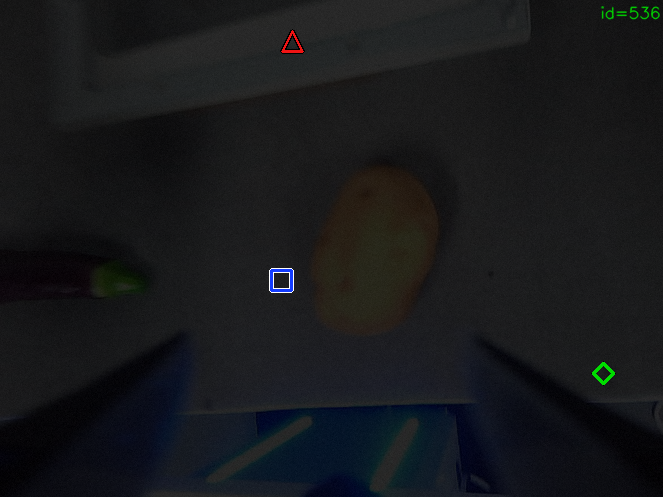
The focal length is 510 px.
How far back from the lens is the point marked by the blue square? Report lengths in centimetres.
About 33.1 cm

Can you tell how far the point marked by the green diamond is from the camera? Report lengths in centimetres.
About 27.1 cm

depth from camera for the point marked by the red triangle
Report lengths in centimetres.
About 27.8 cm

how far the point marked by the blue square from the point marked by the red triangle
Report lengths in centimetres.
About 14.3 cm

